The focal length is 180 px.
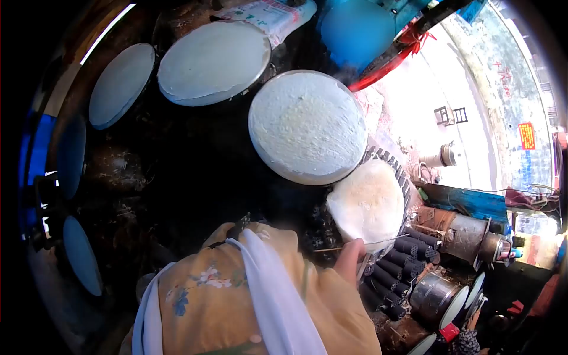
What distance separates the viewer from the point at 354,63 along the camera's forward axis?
900 mm

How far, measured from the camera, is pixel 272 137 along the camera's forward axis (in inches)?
18.93

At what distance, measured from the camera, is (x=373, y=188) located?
0.660 meters

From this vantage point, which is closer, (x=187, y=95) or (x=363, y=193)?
(x=187, y=95)

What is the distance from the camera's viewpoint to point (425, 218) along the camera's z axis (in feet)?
4.298

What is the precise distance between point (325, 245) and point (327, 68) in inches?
43.68

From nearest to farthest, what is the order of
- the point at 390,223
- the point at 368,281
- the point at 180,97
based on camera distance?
the point at 180,97 < the point at 390,223 < the point at 368,281

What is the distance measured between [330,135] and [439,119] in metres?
2.666

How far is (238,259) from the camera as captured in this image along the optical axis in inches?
10.53

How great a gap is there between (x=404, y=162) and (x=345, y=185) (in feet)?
4.971

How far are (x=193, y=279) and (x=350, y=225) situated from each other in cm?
57.2

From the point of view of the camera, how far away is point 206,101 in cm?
41.7

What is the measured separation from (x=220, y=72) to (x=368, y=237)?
0.784 metres

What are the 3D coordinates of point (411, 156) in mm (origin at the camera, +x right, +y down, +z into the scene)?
(1432, -405, 1910)

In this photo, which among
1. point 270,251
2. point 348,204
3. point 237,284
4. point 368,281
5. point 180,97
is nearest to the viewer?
point 237,284

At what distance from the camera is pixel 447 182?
1.885m

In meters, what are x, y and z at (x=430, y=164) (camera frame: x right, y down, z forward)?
(1.667, -0.305, 1.793)

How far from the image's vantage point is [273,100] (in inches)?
18.78

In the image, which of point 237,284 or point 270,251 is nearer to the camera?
point 237,284

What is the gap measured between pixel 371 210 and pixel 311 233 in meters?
0.256

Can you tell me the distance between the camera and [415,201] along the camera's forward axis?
1539mm

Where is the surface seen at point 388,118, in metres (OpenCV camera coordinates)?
(1.053, -0.800, 1.774)
